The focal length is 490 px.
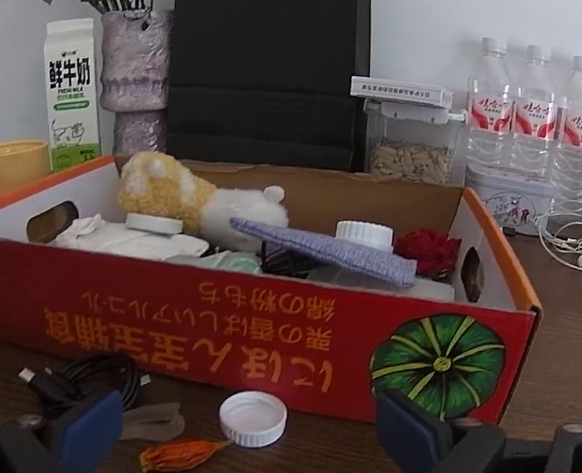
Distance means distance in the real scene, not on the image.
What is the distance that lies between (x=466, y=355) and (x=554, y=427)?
0.274 ft

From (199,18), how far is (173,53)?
6.0 centimetres

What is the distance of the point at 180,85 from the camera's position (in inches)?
24.57

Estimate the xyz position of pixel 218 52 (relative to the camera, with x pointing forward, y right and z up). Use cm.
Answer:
(59.6, -8.9, 23.7)

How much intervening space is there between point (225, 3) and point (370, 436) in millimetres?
547

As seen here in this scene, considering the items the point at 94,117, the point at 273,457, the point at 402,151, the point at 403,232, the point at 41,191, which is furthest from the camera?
the point at 94,117

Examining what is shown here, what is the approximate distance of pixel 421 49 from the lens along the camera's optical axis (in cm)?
62.1

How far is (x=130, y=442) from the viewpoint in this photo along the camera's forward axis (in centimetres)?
19.3

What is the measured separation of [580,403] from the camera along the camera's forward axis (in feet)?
0.77

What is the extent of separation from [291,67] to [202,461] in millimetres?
489

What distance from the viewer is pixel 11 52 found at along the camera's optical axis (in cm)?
81.1

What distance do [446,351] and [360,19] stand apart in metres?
0.46

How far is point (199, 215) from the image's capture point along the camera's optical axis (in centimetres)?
37.4

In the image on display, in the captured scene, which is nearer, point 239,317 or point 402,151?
point 239,317

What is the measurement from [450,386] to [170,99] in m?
0.55

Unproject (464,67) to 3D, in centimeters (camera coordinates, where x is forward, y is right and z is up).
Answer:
(61.1, 23.6, 23.1)

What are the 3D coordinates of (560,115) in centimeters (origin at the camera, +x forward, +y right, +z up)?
(55.4, 34.9, 16.1)

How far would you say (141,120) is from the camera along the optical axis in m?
0.66

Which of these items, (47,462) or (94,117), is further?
(94,117)

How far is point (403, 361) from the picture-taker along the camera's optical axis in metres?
0.20

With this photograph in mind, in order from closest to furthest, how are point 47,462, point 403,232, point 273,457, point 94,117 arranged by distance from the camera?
point 47,462, point 273,457, point 403,232, point 94,117

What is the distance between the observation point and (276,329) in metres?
0.21
